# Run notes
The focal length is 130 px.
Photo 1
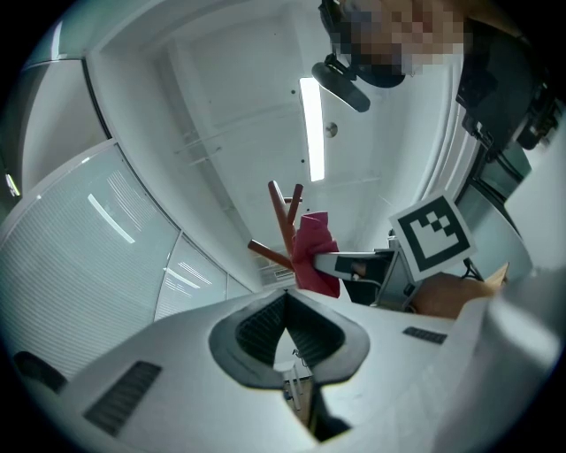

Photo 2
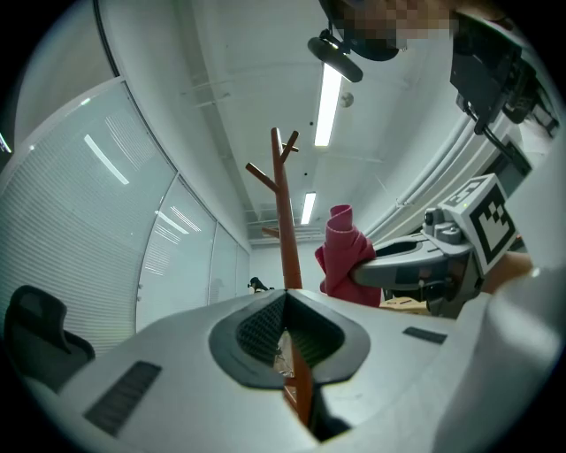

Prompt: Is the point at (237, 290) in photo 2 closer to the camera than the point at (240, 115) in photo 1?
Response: No

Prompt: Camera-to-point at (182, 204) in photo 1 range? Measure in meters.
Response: 1.28 m

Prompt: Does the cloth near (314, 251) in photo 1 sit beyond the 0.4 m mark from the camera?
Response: No

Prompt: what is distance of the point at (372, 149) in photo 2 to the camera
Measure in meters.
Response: 1.75 m

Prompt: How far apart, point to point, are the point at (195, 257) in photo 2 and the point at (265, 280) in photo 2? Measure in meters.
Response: 2.16 m

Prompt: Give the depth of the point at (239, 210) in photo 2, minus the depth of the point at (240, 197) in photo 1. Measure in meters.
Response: 0.82 m

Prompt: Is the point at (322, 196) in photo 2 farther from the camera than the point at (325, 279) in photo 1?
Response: Yes

